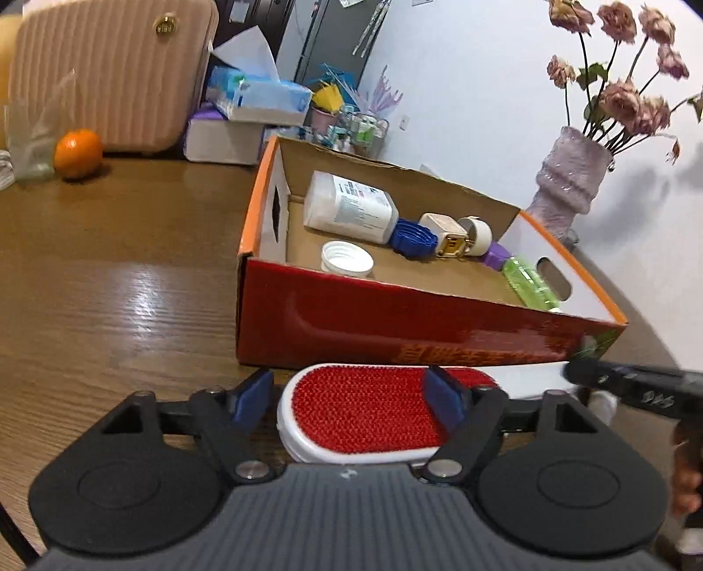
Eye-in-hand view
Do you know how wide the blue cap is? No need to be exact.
0.05 m

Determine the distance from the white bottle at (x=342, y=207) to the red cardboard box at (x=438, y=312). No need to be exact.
0.16 m

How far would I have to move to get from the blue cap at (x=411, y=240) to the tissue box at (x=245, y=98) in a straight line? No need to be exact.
0.24 m

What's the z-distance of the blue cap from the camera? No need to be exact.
0.30 m

